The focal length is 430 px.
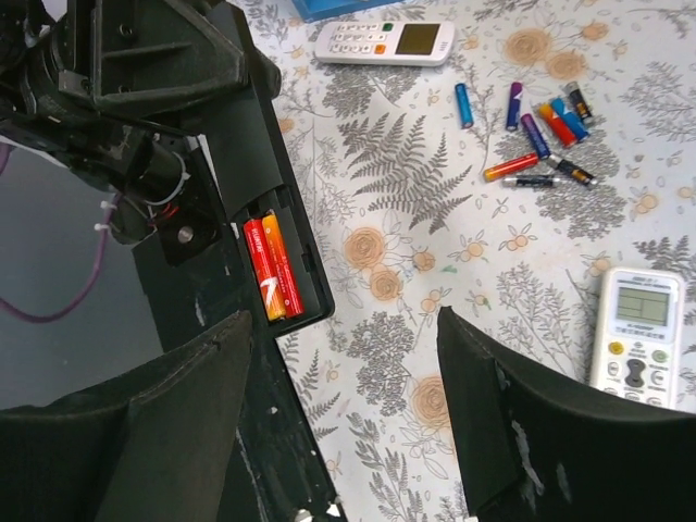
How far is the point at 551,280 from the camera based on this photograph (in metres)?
0.331

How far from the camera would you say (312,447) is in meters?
0.366

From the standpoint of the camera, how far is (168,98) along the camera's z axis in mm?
194

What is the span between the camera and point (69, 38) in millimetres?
209

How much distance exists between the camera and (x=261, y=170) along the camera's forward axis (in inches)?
6.93

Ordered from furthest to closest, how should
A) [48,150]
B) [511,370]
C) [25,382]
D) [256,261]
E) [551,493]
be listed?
1. [25,382]
2. [48,150]
3. [256,261]
4. [511,370]
5. [551,493]

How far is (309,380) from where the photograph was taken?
0.379m

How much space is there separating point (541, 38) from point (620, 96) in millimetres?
91

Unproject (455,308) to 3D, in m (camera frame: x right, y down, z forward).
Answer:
(0.088, 0.035, 0.351)

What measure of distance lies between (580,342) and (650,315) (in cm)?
4.9

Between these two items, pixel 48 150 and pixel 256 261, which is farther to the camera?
pixel 48 150

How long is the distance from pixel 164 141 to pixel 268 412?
32.8 centimetres

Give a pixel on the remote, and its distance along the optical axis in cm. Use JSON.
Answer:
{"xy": [256, 152], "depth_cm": 17.8}

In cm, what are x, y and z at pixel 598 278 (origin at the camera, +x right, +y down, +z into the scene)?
(18.9, 1.0, 32.0)

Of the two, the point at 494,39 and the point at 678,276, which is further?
the point at 494,39

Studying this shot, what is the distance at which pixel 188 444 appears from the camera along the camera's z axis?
90 millimetres

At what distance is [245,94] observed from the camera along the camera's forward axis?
0.182 meters

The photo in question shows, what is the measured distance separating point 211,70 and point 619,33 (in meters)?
0.362
